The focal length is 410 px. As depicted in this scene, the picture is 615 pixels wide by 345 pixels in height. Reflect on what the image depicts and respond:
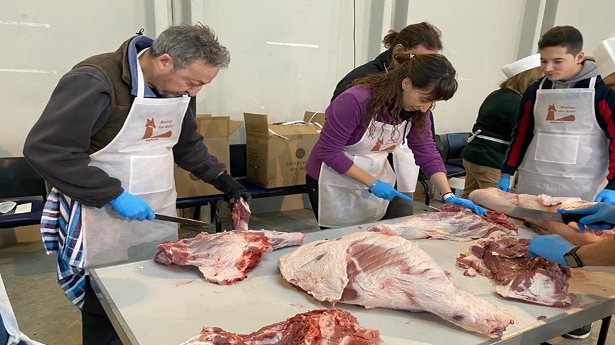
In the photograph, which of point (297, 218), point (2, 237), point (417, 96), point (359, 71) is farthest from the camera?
point (297, 218)

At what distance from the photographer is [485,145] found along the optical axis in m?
3.76

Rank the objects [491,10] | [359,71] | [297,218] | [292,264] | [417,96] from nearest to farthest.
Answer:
[292,264]
[417,96]
[359,71]
[297,218]
[491,10]

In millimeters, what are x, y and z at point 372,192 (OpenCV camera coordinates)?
(409, 123, 2555)

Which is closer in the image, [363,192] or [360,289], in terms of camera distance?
[360,289]

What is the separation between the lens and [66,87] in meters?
1.67

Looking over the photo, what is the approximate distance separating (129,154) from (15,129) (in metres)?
2.95

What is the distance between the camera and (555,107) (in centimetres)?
284

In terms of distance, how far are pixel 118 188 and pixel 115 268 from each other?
14.4 inches

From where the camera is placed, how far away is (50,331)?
2.91 meters

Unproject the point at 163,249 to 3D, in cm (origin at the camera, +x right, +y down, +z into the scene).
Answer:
(-61, 32, 172)

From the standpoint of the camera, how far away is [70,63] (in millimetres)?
4141

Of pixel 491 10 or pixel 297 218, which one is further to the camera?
pixel 491 10

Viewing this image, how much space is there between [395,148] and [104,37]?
332 cm

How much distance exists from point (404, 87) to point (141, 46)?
1.40m

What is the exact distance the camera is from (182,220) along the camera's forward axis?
6.58ft

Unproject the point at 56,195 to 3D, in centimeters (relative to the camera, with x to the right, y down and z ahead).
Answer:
(-120, 11, 194)

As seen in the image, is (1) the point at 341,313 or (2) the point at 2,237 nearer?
(1) the point at 341,313

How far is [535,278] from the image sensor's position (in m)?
1.67

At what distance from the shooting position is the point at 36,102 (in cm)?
407

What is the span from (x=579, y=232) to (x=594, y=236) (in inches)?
2.5

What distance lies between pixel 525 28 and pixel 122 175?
7.60 m

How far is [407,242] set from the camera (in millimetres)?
1730
